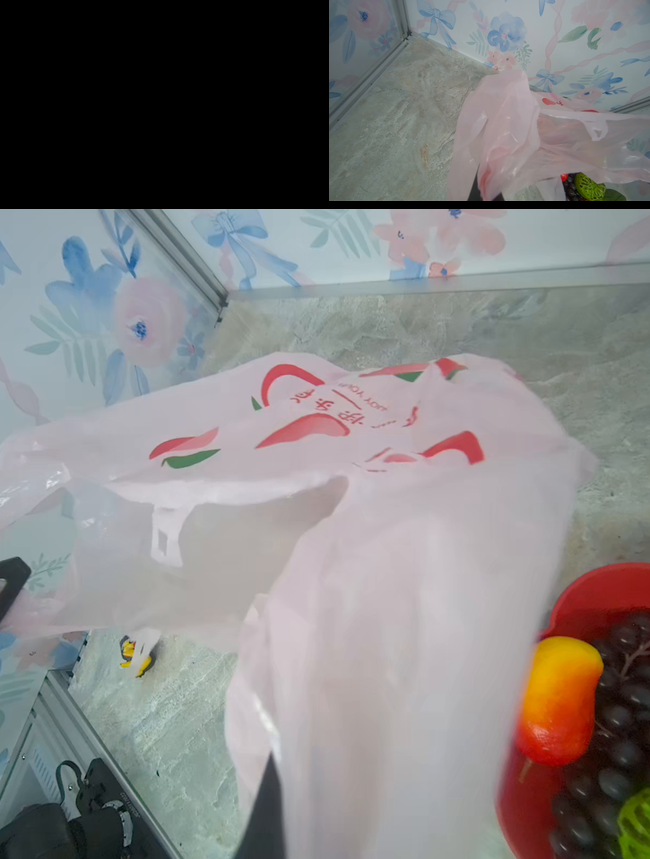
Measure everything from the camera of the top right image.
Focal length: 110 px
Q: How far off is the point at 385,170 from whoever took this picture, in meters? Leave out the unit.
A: 0.254
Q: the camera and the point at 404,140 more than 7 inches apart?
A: Yes.
